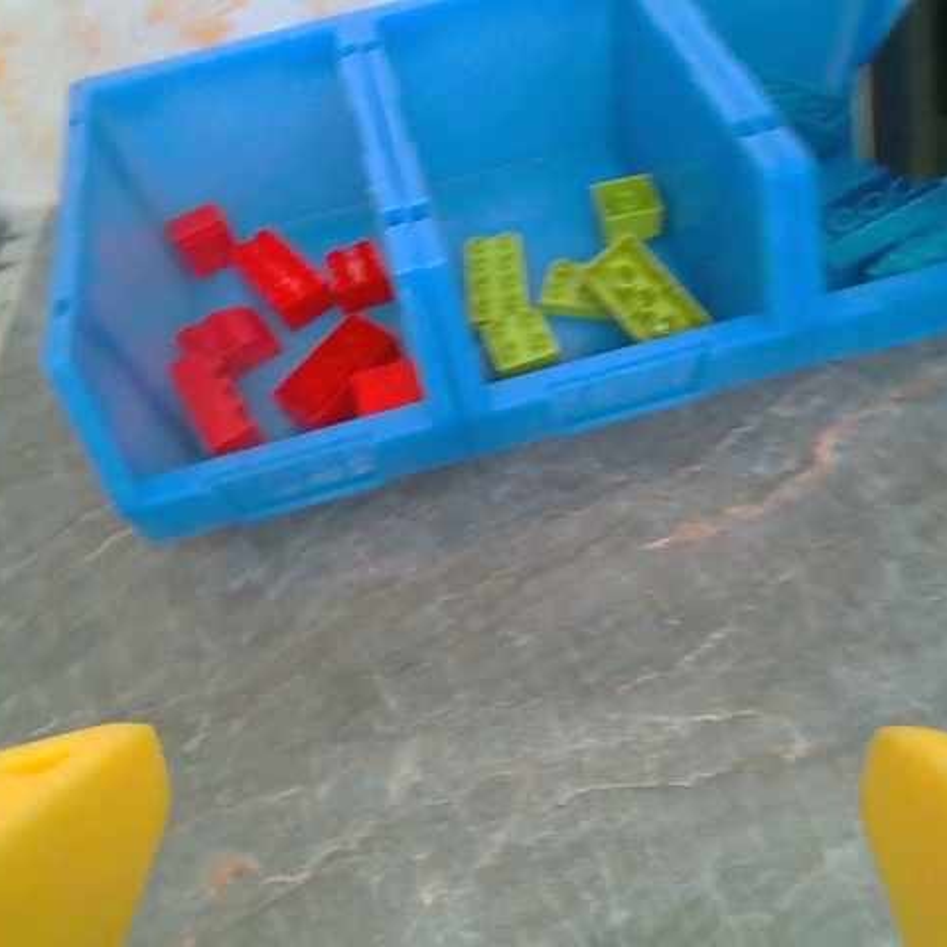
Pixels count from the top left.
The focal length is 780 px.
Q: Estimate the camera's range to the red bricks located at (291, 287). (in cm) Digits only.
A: 43.6
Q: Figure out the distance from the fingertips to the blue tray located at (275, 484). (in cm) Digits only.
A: 26.9
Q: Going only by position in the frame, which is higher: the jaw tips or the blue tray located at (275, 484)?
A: The blue tray located at (275, 484).
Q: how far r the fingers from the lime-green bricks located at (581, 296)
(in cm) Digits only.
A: 34.4
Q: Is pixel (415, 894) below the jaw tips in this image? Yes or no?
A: Yes.
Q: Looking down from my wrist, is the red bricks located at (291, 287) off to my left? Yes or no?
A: Yes.
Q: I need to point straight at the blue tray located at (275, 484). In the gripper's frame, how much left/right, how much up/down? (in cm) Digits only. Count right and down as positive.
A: -10.4, 8.0
